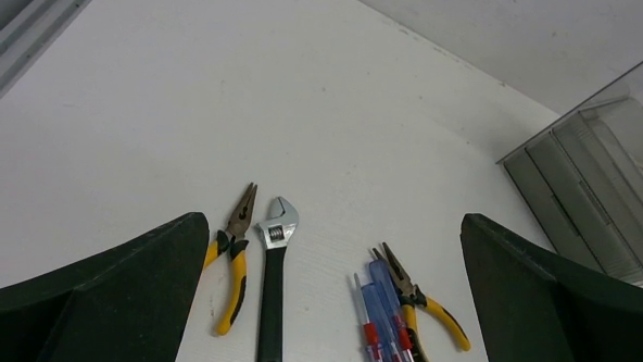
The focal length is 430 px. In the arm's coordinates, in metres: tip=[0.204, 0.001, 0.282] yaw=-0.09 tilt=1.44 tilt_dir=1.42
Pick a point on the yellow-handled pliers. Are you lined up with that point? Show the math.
Yellow-handled pliers: at (230, 239)
Where the gripper would land, going straight down: (204, 347)
Offset right in the image ≈ 0.009 m
Offset up in the image ≈ 0.102 m
Image right, in the arm's axes = (cos(yaw), sin(yaw)) = (cos(-0.09), sin(-0.09)) = (0.996, -0.090)
Image up, in the arm's axes = (-sin(yaw), cos(yaw)) = (0.090, 0.996)
Move = offset right × image right + offset up × image up = 0.009 × (0.996, -0.090) + 0.102 × (0.090, 0.996) = (0.018, 0.101) m
New position = tip + move = (0.204, 0.001) + (0.018, 0.101) = (0.222, 0.102) m
Distance to move = √(0.018² + 0.101²) = 0.103 m
Lined up (within 0.02 m)? 0.103 ≥ 0.02, so no
